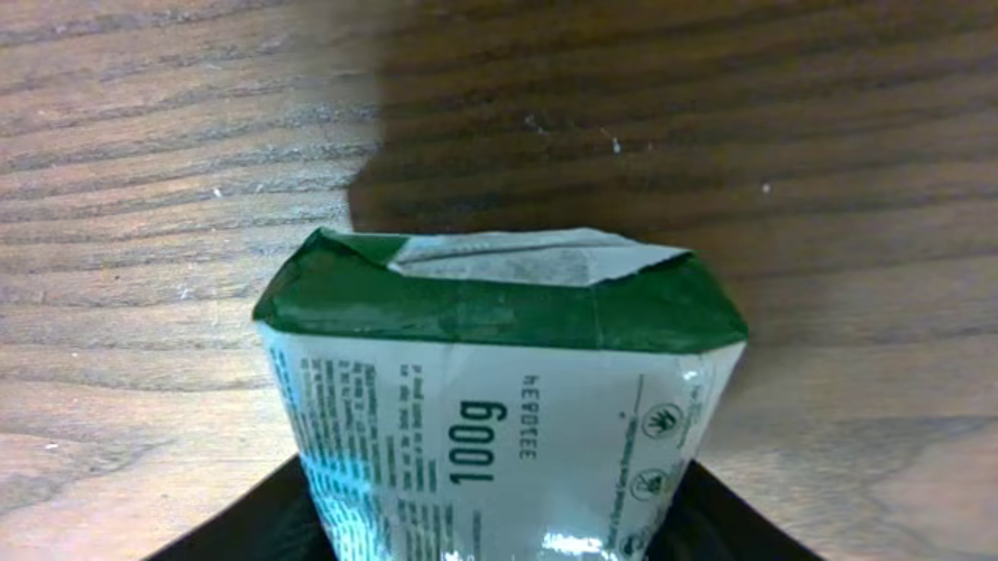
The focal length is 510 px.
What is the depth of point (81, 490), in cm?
11.8
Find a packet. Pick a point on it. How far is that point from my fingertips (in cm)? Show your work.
Where the fingertips would meet: at (493, 464), depth: about 9.5 cm
Packet: at (504, 363), depth: about 5.5 cm
Ahead = object depth - fingertip depth = 5.5 - 9.5 = -4.0 cm
Right of the fingertips: about 0.1 cm
Down from the fingertips: about -2.6 cm
Distance = sqrt(ahead^2 + right^2 + down^2) = sqrt((-4.0)^2 + 0.1^2 + (-2.6)^2) = 4.8 cm
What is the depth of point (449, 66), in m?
0.067
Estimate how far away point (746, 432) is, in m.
0.092
